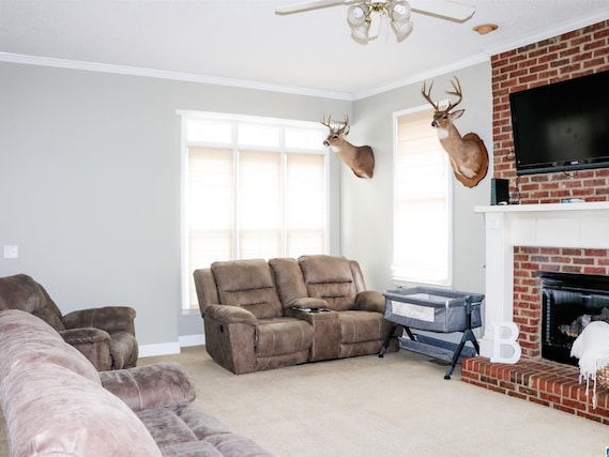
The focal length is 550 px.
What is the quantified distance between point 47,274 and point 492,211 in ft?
13.3

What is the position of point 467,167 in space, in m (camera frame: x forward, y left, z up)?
(5.06, -1.48, 0.56)

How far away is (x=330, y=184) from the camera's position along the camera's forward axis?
22.6 ft

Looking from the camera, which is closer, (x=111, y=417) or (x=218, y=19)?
(x=111, y=417)

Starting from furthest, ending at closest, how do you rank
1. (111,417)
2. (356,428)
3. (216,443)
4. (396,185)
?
(396,185), (356,428), (216,443), (111,417)

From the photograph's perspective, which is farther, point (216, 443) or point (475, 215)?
point (475, 215)

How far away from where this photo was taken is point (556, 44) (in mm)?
4461

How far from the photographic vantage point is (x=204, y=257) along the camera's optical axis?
6.06 m

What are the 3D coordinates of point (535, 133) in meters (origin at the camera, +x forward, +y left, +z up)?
(4.41, -1.83, 0.76)

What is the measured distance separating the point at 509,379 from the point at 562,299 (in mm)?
831

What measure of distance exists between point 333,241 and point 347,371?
7.48ft

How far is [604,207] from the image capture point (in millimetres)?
3885

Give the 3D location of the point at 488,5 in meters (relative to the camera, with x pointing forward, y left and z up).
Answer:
(3.91, -1.30, 1.57)

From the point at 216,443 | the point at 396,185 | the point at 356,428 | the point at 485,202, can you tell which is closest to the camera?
the point at 216,443

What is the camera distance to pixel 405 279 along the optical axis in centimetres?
598

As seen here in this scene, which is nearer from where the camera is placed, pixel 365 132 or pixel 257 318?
pixel 257 318

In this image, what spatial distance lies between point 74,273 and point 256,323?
1.86 m

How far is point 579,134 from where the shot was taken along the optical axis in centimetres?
413

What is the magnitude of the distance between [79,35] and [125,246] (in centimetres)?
203

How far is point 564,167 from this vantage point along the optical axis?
427 centimetres

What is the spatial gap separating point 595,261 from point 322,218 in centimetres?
332

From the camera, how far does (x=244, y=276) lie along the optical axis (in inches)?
216

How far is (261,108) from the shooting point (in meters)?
6.28
